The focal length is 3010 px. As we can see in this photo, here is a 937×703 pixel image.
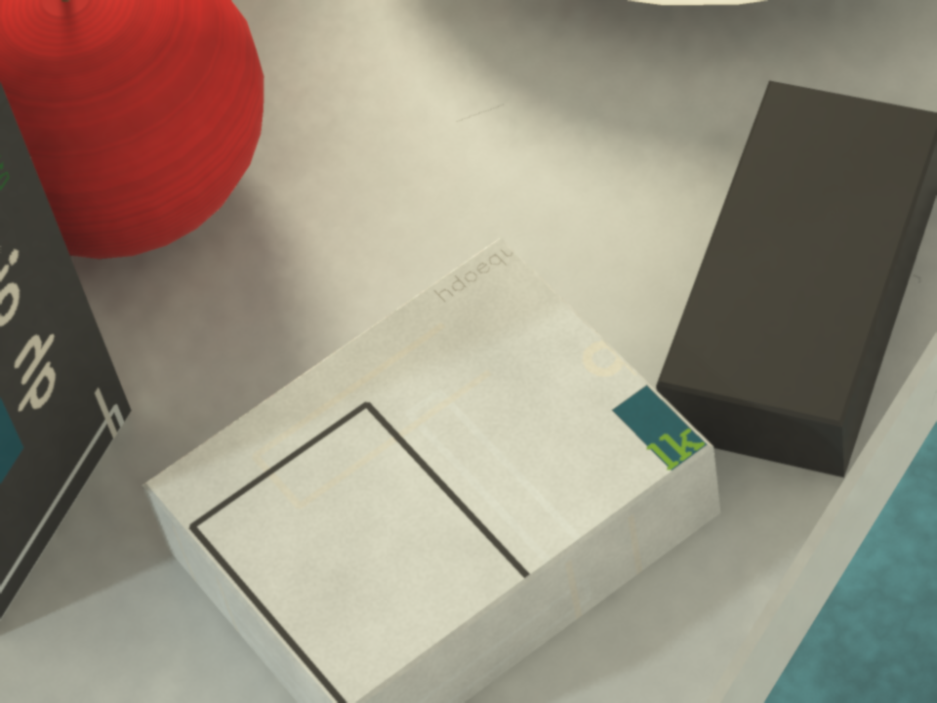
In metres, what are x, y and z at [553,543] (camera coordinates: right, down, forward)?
(0.017, 0.037, 0.584)

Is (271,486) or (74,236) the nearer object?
(271,486)

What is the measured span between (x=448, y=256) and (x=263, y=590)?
0.11 metres

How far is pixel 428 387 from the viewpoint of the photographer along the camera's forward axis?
23.97 inches

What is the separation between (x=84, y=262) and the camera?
67.2cm

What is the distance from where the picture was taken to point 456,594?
1.906 feet

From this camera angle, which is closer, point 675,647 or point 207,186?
point 675,647

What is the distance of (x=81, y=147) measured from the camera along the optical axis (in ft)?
2.04

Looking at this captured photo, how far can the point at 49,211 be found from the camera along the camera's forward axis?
23.10 inches

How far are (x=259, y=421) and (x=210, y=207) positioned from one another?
61mm

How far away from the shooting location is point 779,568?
60.6cm

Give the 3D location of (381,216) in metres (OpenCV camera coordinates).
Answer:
(-0.019, -0.030, 0.669)

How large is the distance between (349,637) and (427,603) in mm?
16

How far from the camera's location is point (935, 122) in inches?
25.11

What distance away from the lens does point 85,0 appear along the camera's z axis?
0.63m

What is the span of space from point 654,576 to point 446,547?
1.87 inches

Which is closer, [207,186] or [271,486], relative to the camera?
[271,486]
